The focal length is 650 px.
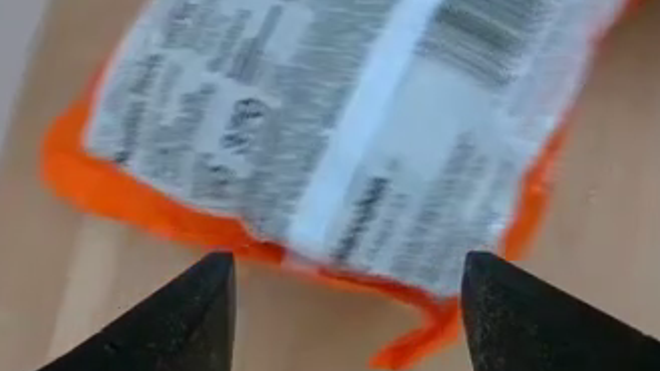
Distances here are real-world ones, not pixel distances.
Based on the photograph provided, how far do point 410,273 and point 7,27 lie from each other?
0.13m

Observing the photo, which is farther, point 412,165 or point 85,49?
point 85,49

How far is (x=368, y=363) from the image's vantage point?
169 mm

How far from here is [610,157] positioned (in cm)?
17.6

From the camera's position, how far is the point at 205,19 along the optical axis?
0.14 m

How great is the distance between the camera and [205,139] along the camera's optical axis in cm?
14.0

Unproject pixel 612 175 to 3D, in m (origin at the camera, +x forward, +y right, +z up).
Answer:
(0.175, 0.074, 0.003)

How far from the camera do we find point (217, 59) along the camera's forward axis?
139mm

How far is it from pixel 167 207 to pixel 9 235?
0.185ft

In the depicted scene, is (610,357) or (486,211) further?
(486,211)

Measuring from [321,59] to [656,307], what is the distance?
0.356 ft

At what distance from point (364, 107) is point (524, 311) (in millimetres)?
58

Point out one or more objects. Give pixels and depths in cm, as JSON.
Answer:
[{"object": "face-down orange packet", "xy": [362, 57], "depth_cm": 13.2}]

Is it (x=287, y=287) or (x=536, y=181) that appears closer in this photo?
(x=536, y=181)

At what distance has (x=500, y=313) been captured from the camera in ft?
0.30

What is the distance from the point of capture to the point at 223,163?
0.458 ft

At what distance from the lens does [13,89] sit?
0.18 metres

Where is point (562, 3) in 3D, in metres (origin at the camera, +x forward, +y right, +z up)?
(0.134, 0.047, 0.037)
